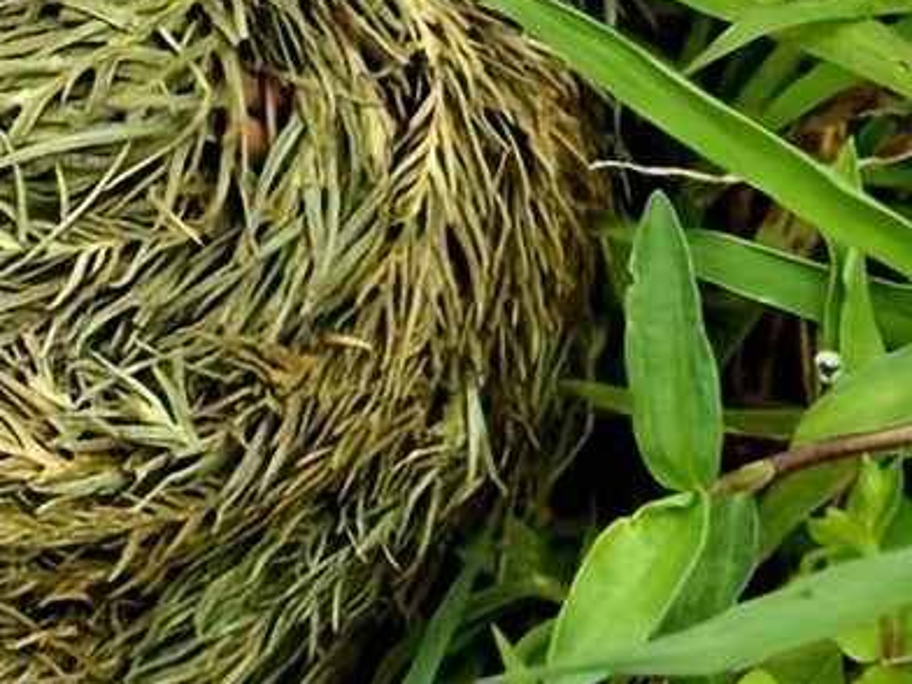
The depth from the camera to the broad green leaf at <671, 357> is 47 centimeters.
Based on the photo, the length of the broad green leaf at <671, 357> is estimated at 4 centimeters.
